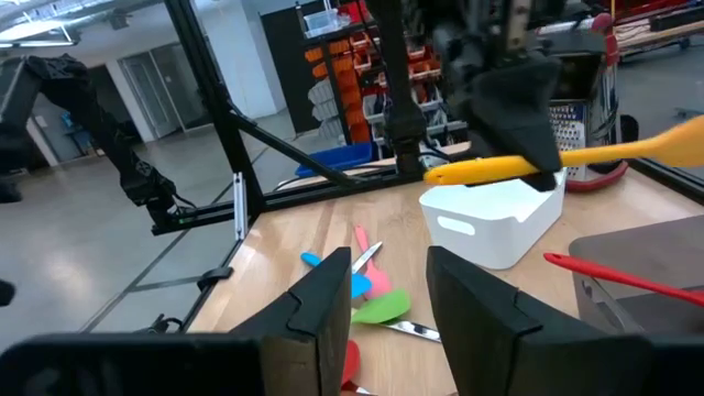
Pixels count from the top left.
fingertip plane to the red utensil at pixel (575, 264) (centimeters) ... 15.9
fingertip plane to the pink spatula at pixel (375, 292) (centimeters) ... 30.3
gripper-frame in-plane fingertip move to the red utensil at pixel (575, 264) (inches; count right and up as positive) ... (6.8, -3.8)
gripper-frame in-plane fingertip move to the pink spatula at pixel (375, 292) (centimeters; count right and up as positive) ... (1.8, -22.4)
